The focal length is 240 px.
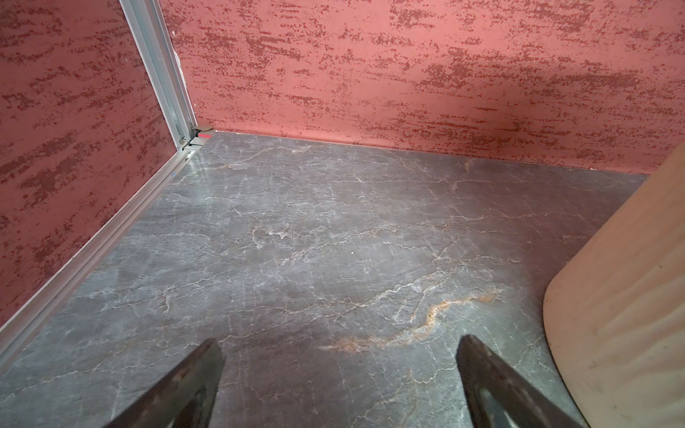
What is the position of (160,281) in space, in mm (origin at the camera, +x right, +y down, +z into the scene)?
(-159, 57, 213)

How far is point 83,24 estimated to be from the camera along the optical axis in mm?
265

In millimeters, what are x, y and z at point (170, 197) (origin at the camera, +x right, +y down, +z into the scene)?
(-202, -16, 286)

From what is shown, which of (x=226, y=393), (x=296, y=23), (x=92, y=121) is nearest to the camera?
(x=226, y=393)

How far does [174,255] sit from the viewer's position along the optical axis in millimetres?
232

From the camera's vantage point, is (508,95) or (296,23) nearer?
(296,23)

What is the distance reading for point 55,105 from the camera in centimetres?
24.5

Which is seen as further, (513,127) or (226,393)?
(513,127)

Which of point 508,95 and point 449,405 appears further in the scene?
point 508,95

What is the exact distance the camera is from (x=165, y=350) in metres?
0.176

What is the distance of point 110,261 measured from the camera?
22.3 centimetres

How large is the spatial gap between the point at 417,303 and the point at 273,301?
127 millimetres

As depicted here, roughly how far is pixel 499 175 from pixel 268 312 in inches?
14.92

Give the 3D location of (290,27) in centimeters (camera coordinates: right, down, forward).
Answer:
(-7.0, -24.4, 33.9)

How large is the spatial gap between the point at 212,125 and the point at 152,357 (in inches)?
14.91

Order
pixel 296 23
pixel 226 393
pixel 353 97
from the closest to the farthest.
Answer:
pixel 226 393 → pixel 296 23 → pixel 353 97

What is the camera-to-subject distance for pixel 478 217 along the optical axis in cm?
30.4

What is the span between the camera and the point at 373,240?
264 mm

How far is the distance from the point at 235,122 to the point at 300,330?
1.231 ft

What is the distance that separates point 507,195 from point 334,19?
1.094 feet

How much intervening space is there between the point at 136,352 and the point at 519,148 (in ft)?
1.890

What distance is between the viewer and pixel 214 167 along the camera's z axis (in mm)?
333

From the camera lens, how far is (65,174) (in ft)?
0.850
